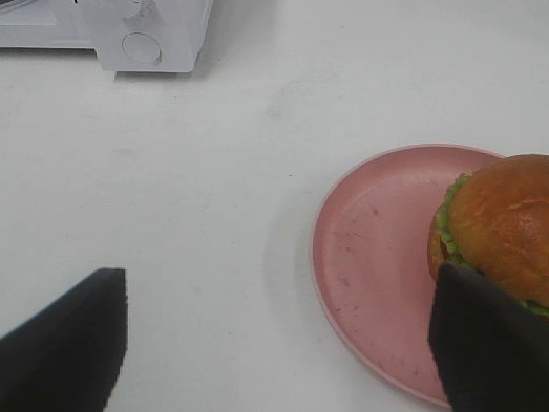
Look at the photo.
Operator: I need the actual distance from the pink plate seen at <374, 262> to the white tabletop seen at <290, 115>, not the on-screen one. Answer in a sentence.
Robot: It's about 17.5 centimeters.
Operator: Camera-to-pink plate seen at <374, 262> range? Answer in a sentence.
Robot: Its depth is about 39.2 centimeters.
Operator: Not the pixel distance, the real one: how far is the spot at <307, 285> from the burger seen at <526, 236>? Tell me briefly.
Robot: Close to 15.6 centimeters.
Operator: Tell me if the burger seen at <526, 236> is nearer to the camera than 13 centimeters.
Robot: No
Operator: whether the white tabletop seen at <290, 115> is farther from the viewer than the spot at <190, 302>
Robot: Yes
